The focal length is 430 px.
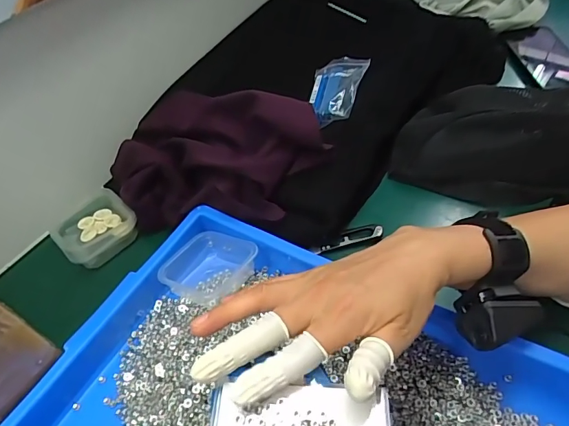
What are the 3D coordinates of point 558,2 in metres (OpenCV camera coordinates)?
(0.517, -0.399, 0.818)

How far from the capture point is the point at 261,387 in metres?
0.232

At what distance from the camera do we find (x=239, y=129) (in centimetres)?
45.8

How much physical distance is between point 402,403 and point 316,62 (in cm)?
58.4

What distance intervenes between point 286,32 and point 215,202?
0.359 meters

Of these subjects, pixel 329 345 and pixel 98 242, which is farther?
pixel 98 242

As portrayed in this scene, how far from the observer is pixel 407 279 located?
26.6 centimetres

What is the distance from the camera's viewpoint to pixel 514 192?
476 mm

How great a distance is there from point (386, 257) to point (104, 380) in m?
0.288

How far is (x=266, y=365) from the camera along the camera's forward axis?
0.788 feet

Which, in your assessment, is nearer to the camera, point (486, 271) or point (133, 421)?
point (486, 271)

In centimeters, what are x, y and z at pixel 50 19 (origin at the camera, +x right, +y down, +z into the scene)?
(-29.3, -24.3, 54.2)

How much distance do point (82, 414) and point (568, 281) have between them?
16.73 inches

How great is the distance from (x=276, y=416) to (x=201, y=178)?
0.281m

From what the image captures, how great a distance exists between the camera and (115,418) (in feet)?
1.231

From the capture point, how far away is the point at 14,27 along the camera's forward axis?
533 mm

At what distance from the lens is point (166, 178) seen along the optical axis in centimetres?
47.5

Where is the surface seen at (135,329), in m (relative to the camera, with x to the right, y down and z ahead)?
(-0.148, 0.115, 0.427)

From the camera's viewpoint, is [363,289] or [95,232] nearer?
[363,289]

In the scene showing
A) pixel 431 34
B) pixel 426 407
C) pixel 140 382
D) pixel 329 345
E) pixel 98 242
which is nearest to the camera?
pixel 329 345

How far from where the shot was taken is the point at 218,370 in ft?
0.787

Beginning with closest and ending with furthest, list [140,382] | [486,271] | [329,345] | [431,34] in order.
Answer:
1. [329,345]
2. [486,271]
3. [140,382]
4. [431,34]

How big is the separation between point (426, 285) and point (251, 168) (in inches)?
9.25
